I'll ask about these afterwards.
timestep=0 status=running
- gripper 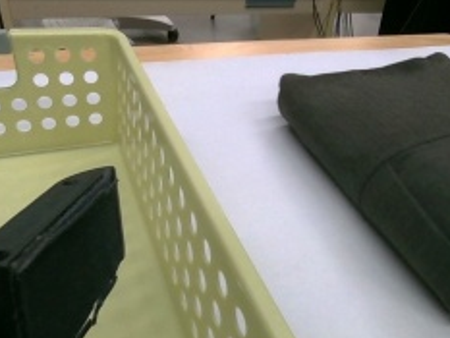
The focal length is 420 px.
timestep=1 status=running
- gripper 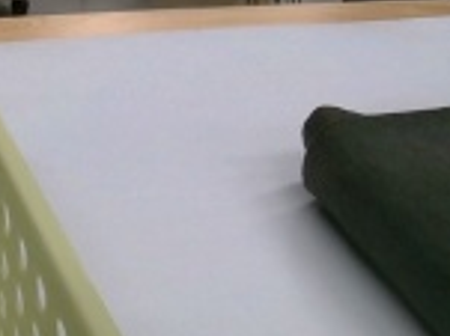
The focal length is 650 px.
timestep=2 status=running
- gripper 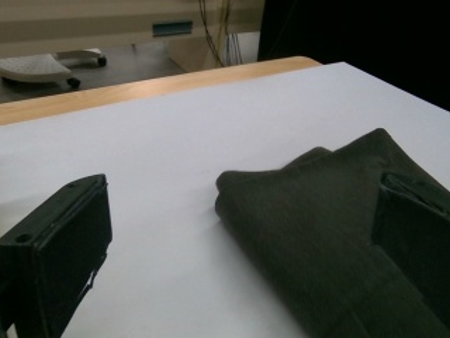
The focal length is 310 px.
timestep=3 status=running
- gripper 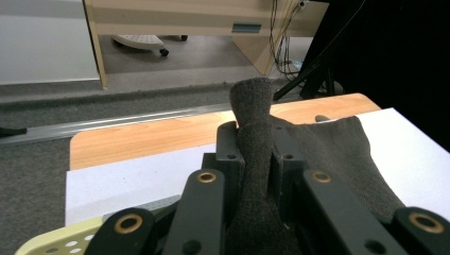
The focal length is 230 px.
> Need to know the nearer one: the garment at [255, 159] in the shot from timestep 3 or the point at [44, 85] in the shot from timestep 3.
the garment at [255, 159] in the shot from timestep 3
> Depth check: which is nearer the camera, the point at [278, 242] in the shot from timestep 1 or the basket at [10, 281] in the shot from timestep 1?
the basket at [10, 281] in the shot from timestep 1
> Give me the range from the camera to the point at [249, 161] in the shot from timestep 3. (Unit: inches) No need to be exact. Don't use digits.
three inches
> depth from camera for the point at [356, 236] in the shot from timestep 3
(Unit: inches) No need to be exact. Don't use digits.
two inches
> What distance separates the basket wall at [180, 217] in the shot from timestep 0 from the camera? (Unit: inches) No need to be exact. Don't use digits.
seven inches
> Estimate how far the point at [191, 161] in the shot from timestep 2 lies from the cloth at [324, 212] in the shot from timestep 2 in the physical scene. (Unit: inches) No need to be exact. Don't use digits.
six inches
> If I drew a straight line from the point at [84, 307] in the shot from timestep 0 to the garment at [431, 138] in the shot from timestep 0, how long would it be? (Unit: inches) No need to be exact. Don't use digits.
ten inches
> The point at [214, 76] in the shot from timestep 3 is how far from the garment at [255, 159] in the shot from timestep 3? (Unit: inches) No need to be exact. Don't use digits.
sixty-five inches
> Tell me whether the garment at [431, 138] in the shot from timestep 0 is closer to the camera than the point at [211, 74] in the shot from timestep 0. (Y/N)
Y
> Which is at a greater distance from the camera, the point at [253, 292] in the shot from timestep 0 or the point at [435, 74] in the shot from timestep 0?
the point at [435, 74] in the shot from timestep 0
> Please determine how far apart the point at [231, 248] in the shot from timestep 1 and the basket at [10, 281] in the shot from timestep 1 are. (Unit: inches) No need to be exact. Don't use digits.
five inches
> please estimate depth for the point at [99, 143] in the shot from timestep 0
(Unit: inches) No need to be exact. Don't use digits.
twelve inches
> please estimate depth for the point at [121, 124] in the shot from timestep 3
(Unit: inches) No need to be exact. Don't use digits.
forty-eight inches
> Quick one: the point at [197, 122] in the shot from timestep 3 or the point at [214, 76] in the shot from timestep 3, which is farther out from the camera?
the point at [214, 76] in the shot from timestep 3
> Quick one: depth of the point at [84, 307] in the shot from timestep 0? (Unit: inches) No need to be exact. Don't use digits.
three inches
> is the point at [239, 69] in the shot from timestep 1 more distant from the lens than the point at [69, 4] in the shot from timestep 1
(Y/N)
N
